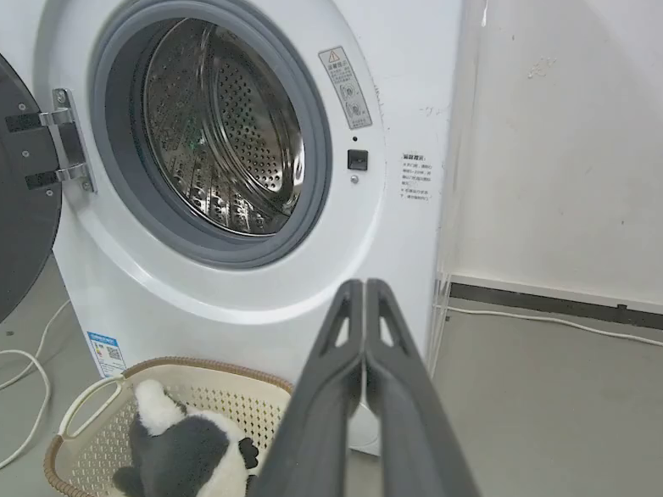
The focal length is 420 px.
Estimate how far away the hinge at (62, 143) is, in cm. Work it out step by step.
True size: about 11.9 cm
Edge pixels: (60, 181), (65, 90)
Size in the image = sqrt((65 - 60)^2 + (181 - 90)^2) = 91 px
Depth = focal length * true size / size in the image = 420 * 11.9 / 91 = 54.9 cm
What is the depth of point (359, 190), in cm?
46.6
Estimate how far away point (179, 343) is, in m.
0.658
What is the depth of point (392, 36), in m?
0.373
